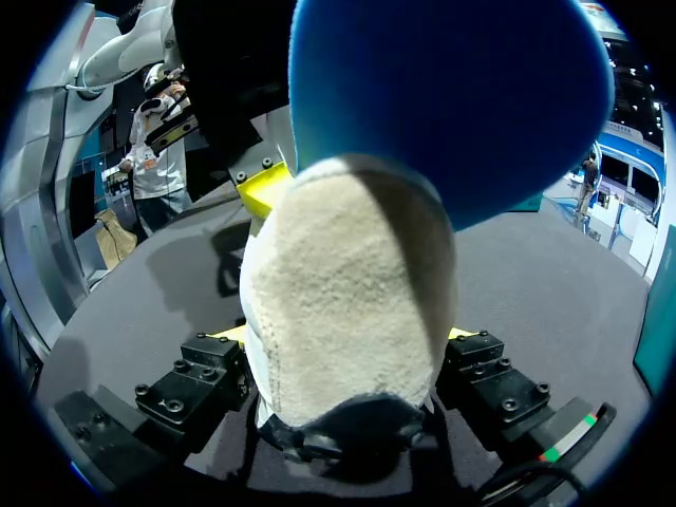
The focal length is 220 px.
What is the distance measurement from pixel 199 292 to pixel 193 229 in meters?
0.207

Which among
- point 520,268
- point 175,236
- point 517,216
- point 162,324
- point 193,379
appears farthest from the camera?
point 517,216

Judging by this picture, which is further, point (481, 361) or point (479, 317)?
point (479, 317)

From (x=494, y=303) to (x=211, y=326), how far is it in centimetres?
24.7

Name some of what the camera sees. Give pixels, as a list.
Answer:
- insole [454,94]

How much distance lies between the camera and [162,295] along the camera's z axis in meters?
0.178

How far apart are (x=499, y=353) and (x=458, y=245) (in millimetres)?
230

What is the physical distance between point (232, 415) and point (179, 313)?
0.386ft

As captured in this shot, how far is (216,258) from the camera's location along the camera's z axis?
9.89 inches

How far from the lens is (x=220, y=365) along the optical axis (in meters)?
0.061

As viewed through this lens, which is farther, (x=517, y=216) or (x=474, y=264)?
(x=517, y=216)

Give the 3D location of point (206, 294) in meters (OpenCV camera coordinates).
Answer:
(-0.134, 0.050, 0.187)

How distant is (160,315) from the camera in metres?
0.152

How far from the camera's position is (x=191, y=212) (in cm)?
43.4

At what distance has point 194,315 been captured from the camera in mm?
160

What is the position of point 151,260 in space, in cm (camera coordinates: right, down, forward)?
(-28.3, 2.6, 24.2)

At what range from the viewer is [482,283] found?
194mm

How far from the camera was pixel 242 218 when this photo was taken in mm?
381
